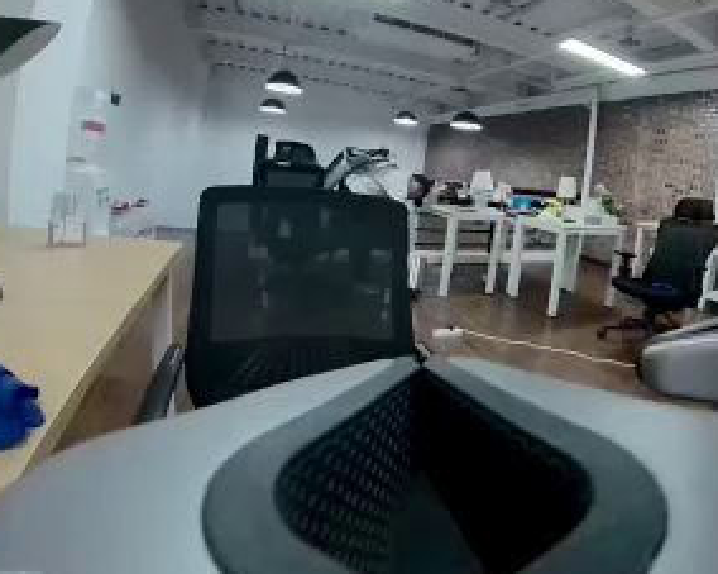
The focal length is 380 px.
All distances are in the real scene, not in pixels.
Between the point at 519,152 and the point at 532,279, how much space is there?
2.287 metres

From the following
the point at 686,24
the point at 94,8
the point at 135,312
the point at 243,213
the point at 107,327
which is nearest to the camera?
the point at 107,327

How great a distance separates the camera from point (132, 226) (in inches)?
119.51

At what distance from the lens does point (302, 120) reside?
15.248 ft

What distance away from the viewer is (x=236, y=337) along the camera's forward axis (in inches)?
32.39

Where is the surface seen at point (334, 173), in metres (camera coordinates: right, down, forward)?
(-0.204, -0.887, 2.934)

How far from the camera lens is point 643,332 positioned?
99.24 inches

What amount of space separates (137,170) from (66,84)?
6.741 ft

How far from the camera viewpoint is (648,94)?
11.607ft

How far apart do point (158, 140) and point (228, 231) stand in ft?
12.445

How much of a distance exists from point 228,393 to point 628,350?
8.383 feet

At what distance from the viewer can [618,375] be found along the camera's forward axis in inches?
78.96

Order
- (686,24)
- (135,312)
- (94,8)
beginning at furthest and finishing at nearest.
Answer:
(686,24) > (94,8) > (135,312)

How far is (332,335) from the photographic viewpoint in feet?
2.887

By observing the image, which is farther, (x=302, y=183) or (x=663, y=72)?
(x=663, y=72)

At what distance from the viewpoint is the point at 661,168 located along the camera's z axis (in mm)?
3615

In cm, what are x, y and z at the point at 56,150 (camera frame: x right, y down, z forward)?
(-144.5, -54.4, 151.4)

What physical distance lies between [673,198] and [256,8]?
18.484 ft

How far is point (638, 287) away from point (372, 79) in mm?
4045

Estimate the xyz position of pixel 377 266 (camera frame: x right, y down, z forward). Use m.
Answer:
(0.043, -0.046, 0.901)

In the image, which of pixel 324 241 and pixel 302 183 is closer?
pixel 324 241

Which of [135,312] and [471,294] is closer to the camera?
[135,312]

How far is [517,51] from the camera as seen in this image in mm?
3775
